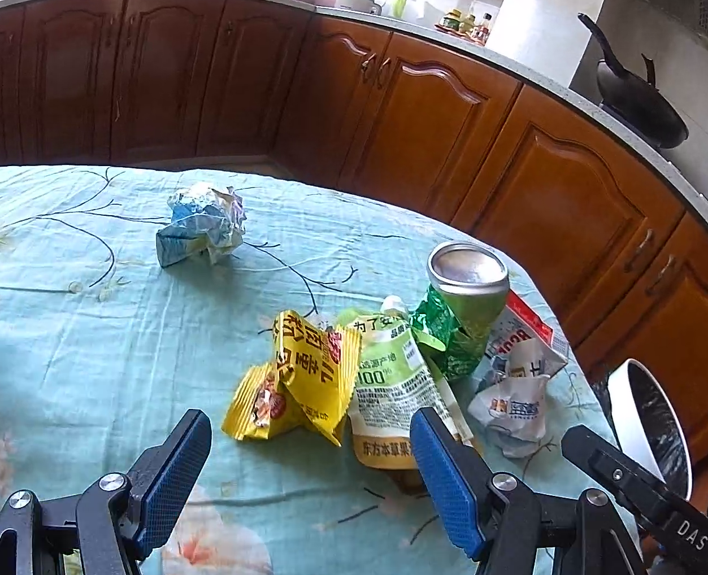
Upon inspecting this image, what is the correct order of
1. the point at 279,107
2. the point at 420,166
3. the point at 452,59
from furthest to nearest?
the point at 279,107, the point at 420,166, the point at 452,59

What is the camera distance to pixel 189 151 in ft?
4.00

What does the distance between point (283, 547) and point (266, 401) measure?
0.230 ft

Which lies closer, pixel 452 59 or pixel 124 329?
pixel 124 329

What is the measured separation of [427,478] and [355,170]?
3.710ft

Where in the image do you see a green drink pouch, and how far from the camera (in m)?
[389, 398], 0.173 m

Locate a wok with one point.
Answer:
[635, 104]

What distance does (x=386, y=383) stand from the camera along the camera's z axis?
0.18 m

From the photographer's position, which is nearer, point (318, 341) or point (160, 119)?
point (318, 341)

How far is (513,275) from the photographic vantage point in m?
0.39

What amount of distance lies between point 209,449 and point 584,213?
31.45 inches

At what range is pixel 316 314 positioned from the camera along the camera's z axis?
0.751 ft

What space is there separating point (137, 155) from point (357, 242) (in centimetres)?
121.1

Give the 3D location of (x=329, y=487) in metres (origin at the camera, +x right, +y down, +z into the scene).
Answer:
(-0.009, 0.094, 0.146)

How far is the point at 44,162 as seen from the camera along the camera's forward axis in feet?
2.68

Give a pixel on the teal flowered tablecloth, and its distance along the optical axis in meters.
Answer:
(98, 346), 0.148 meters

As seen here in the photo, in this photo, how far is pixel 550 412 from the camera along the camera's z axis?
0.801 feet

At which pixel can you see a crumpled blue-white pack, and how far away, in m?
(202, 223), 0.190 m

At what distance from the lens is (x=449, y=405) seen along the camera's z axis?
182 millimetres

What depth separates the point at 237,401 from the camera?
15.7 cm

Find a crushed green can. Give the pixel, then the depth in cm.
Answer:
[462,313], 17.9 cm

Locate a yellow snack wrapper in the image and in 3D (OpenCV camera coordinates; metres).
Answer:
(302,386), at (-0.021, 0.040, 0.136)

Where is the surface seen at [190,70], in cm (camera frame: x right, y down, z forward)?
(-55.2, -80.8, 98.4)
